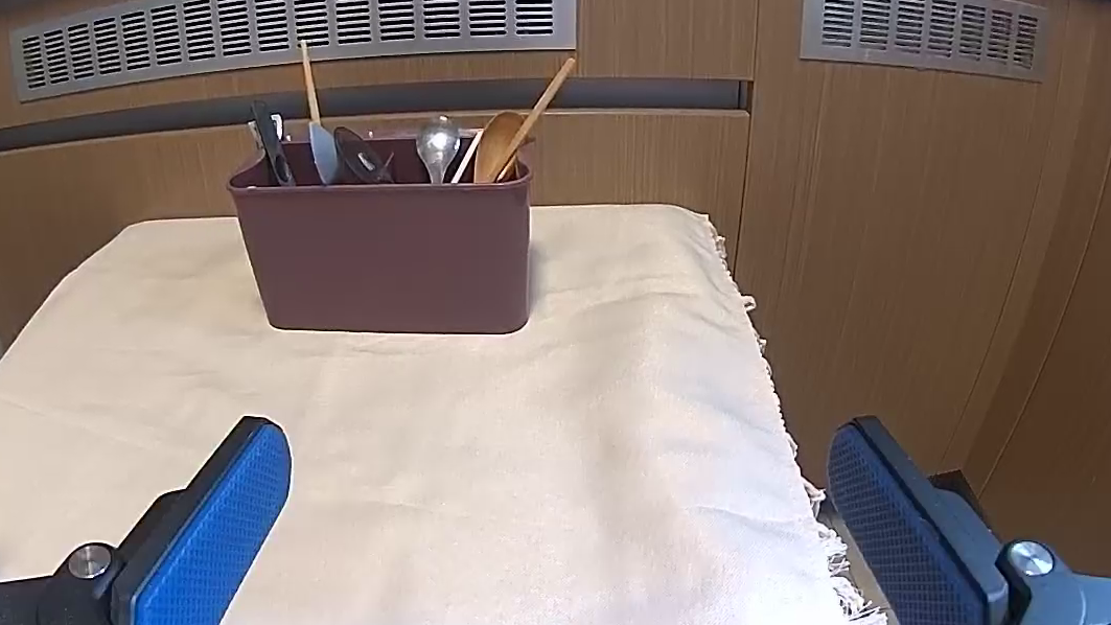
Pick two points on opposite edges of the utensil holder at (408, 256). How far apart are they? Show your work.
Actual size ≈ 12.8 cm
Edge pixels: (376, 332), (380, 137)
Apparent size = √((380 - 376)² + (332 - 137)²) = 195 px
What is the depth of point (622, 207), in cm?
54.8
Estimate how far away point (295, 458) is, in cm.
29.4
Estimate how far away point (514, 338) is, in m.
0.393
